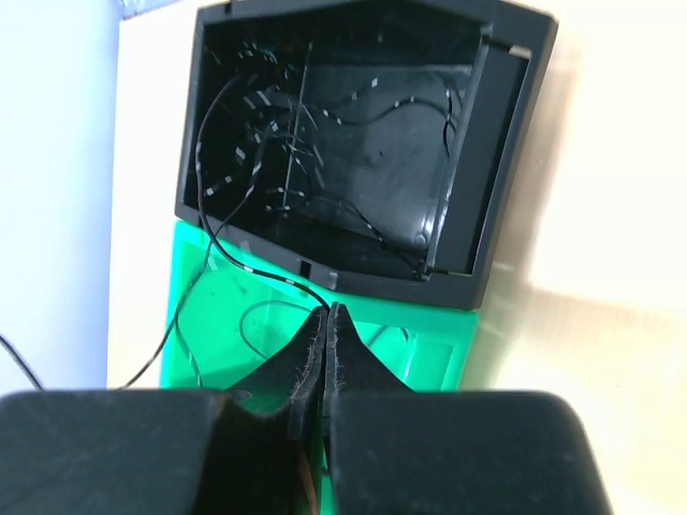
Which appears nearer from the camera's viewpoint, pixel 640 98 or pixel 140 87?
pixel 640 98

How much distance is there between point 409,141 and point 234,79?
11.0cm

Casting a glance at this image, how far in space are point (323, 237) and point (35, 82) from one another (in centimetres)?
47.2

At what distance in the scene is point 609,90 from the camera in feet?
0.561

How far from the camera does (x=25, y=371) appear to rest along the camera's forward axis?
1.797 ft

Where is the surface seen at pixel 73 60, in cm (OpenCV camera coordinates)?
(-33.1, -24.4, 51.0)

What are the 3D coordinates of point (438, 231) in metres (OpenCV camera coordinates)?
(0.038, -0.012, 0.174)

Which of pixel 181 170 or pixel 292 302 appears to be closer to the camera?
pixel 181 170

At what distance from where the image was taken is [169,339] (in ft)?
0.911

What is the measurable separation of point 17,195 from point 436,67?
52.7 centimetres

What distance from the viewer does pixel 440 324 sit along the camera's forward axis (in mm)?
182

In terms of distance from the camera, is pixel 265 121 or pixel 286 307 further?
pixel 286 307

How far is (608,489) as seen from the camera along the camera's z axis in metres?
0.177

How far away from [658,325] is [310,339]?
5.59 inches

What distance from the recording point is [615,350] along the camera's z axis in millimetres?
173

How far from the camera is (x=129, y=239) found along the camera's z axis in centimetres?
51.0

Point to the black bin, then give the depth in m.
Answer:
(506, 161), 0.168 m

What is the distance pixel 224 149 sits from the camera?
258 millimetres

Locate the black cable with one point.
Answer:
(214, 238)
